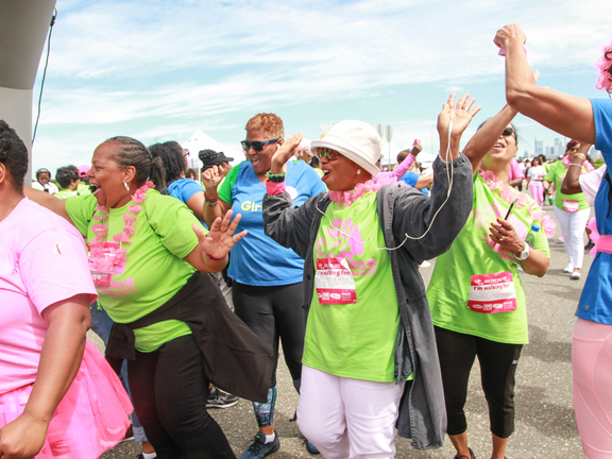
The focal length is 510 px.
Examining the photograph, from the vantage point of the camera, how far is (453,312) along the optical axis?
2.70 m

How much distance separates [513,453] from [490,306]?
3.62ft

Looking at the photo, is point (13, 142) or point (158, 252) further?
point (158, 252)

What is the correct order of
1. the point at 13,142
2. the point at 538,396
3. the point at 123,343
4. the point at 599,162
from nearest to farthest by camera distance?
the point at 13,142, the point at 123,343, the point at 538,396, the point at 599,162

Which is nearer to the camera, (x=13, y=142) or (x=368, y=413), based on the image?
(x=13, y=142)

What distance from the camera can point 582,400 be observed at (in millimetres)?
1778

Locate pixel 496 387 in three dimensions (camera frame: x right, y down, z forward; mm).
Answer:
(1025, 847, 2709)

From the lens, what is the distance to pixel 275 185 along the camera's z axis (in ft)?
8.92

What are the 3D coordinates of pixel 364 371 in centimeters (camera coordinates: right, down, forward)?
(25, 60, 216)

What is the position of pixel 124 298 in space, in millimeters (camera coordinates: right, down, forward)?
(-872, 330, 2472)

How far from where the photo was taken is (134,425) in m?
3.22

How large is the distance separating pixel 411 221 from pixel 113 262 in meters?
1.44

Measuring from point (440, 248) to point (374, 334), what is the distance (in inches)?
19.2

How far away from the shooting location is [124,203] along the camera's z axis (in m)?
2.67

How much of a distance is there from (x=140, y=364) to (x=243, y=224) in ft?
3.92

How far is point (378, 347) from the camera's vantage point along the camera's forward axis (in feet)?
7.14

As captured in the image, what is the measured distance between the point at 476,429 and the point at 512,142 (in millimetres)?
1893

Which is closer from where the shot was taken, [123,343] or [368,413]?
[368,413]

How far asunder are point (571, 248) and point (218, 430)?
722 centimetres

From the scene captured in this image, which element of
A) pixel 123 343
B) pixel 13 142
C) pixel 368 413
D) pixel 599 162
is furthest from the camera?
pixel 599 162

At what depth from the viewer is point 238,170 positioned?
363cm

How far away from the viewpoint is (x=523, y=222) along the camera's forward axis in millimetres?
2778

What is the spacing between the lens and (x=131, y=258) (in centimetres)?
250
